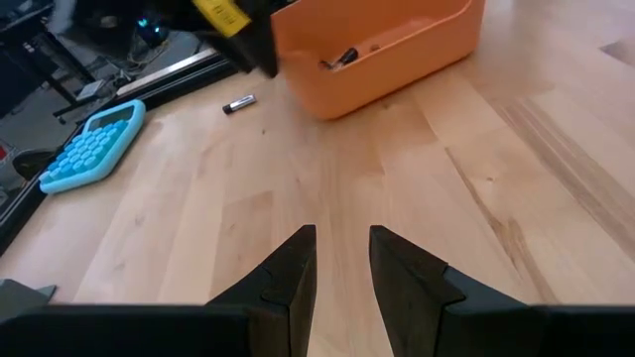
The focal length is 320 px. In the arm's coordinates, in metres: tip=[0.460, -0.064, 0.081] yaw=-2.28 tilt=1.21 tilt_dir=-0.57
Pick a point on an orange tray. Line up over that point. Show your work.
Orange tray: pixel (422, 31)
Where the gripper would land: (400, 334)
Gap right in the image ≈ 0.070 m
Gap up in the image ≈ 0.216 m
Image right, in the arm's axes = (cos(yaw), sin(yaw)) = (cos(-2.28), sin(-2.28)) = (-0.651, -0.759)
Image up, in the arm's axes = (-sin(yaw), cos(yaw)) = (0.759, -0.651)
Move = gap right × image right + gap up × image up = 0.070 × (-0.651, -0.759) + 0.216 × (0.759, -0.651) = (0.118, -0.194) m
New position = tip + move = (0.460, -0.064) + (0.118, -0.194) = (0.578, -0.258) m
Length of the move = √(0.118² + (-0.194)²) = 0.227 m
Lined up before the move (within 0.02 m)? 0.227 ≥ 0.02, so no
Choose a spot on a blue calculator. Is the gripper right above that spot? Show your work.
Blue calculator: pixel (84, 164)
Where the gripper would land: (400, 334)
Gap right in the image ≈ -0.336 m
Gap up in the image ≈ 0.236 m
Image right, in the arm's axes = (cos(yaw), sin(yaw)) = (cos(-2.28), sin(-2.28)) = (-0.651, -0.759)
Image up, in the arm's axes = (-sin(yaw), cos(yaw)) = (0.759, -0.651)
Move = gap right × image right + gap up × image up = -0.336 × (-0.651, -0.759) + 0.236 × (0.759, -0.651) = (0.398, 0.101) m
New position = tip + move = (0.460, -0.064) + (0.398, 0.101) = (0.858, 0.037) m
Length of the move = √(0.398² + 0.101²) = 0.411 m
Lined up (within 0.02 m)? 0.411 ≥ 0.02, so no
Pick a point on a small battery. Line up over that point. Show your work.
Small battery: pixel (248, 100)
Where the gripper would land: (400, 334)
Gap right in the image ≈ -0.130 m
Gap up in the image ≈ 0.294 m
Image right, in the arm's axes = (cos(yaw), sin(yaw)) = (cos(-2.28), sin(-2.28)) = (-0.651, -0.759)
Image up, in the arm's axes = (-sin(yaw), cos(yaw)) = (0.759, -0.651)
Move = gap right × image right + gap up × image up = -0.130 × (-0.651, -0.759) + 0.294 × (0.759, -0.651) = (0.308, -0.093) m
New position = tip + move = (0.460, -0.064) + (0.308, -0.093) = (0.768, -0.157) m
Length of the move = √(0.308² + (-0.093)²) = 0.322 m
Lined up before the move (within 0.02 m)? 0.322 ≥ 0.02, so no
